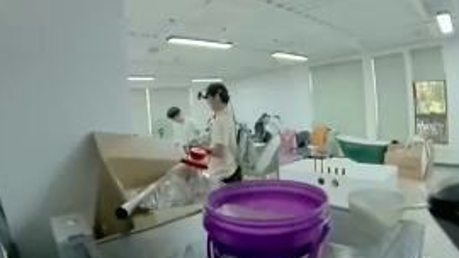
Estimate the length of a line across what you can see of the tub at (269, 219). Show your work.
Real size ≈ 14.6 cm
Edge pixels: (203, 214), (327, 233)
Size in pixels = √((327 − 203)² + (233 − 214)²) = 125 px
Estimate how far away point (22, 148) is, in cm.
114.9
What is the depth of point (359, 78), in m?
4.95
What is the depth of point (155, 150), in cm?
148.6
